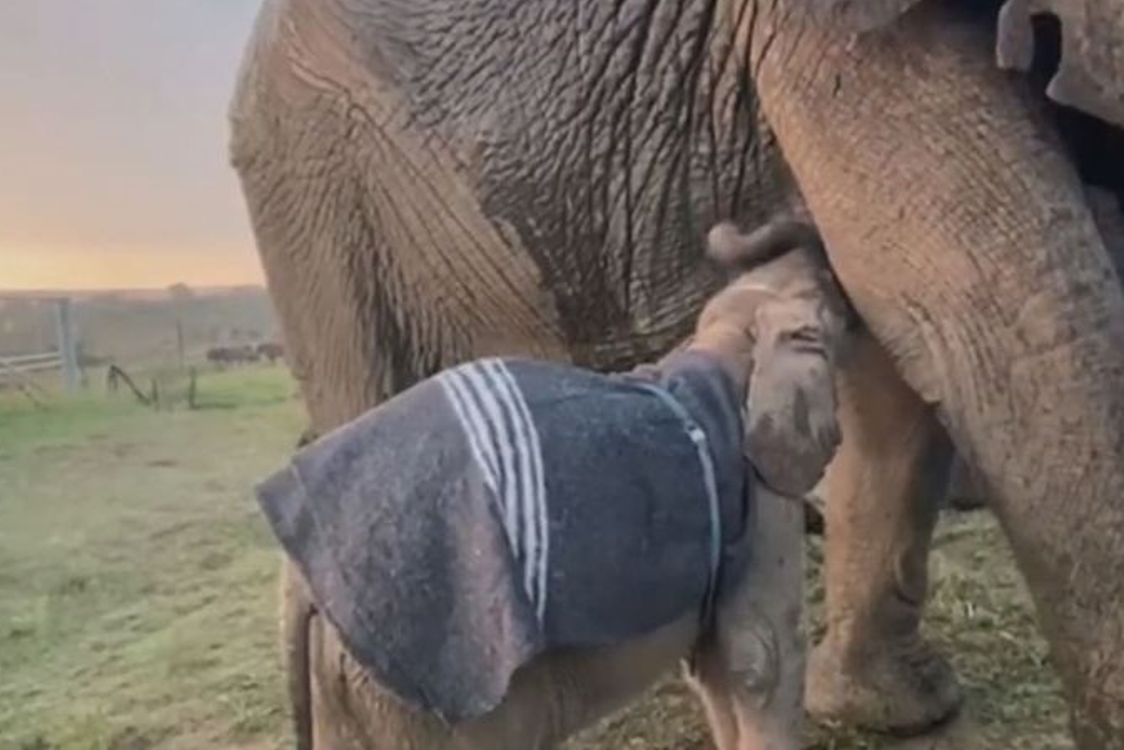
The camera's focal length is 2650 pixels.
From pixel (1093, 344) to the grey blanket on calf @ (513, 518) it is 1.38 m.
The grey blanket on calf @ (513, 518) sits 4.62 m from the camera.
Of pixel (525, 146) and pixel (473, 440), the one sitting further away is pixel (525, 146).
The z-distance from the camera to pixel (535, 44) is 6.18 m.
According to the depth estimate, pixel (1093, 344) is 5.41 m from the camera.
